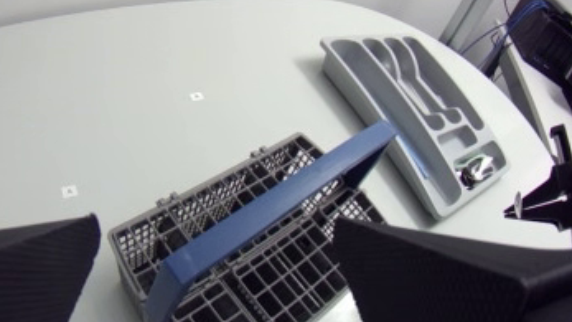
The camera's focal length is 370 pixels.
quick q: pixel (282, 298) under 0.57 m from the cam?
=> Yes
quick q: pixel (221, 182) under 0.7 m from the cam?
=> Yes
quick q: pixel (65, 230) under 0.05 m from the cam?
=> No
quick q: pixel (15, 291) under 0.03 m from the cam?
=> No
quick q: pixel (508, 27) under 0.7 m from the cam?
=> No
quick q: pixel (185, 309) under 0.15 m from the cam?
=> No
